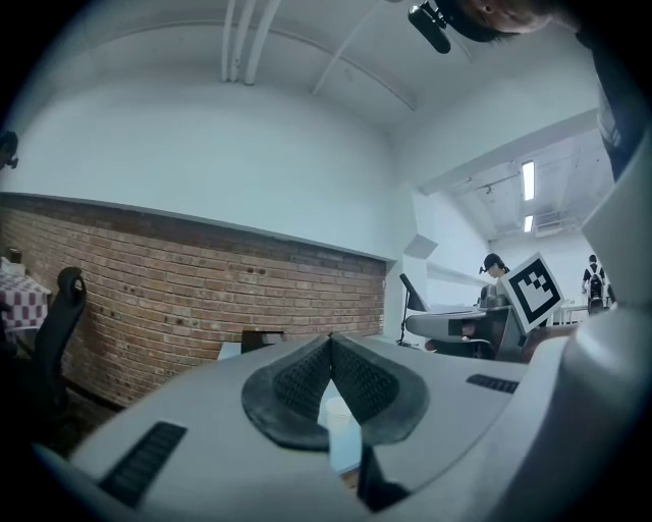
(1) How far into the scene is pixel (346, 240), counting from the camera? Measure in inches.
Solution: 41.9 inches.
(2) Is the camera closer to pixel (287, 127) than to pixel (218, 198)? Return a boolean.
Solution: False
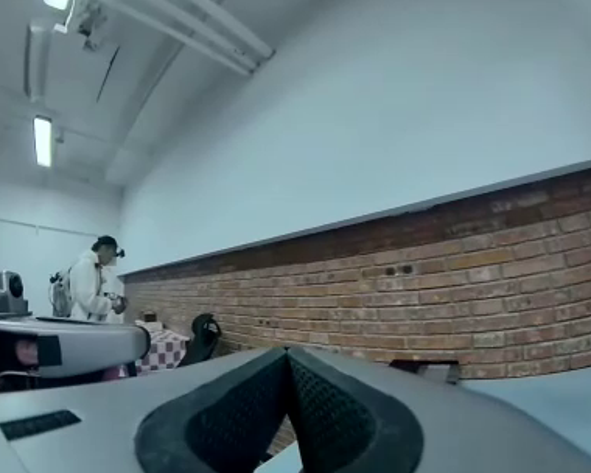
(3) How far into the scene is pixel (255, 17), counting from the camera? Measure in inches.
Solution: 55.1 inches.
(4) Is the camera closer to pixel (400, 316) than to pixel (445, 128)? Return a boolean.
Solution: False
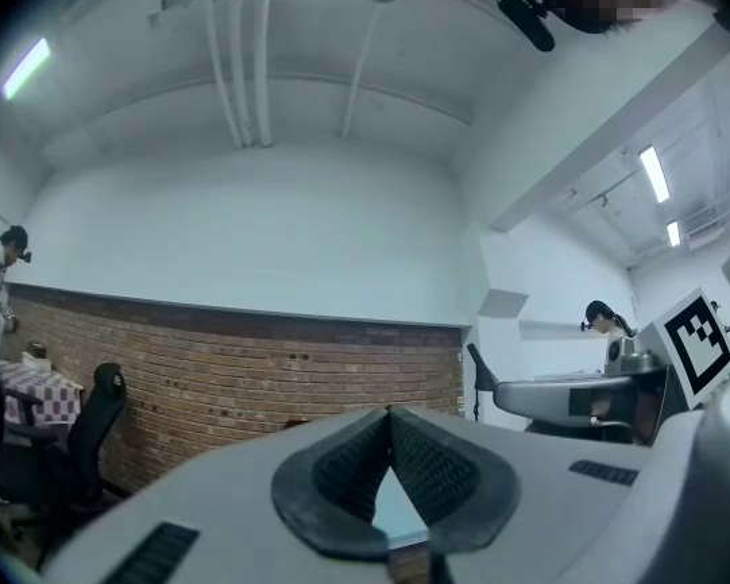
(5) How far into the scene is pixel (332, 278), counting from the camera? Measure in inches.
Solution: 46.4 inches.
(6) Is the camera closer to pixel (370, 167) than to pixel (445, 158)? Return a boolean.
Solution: True
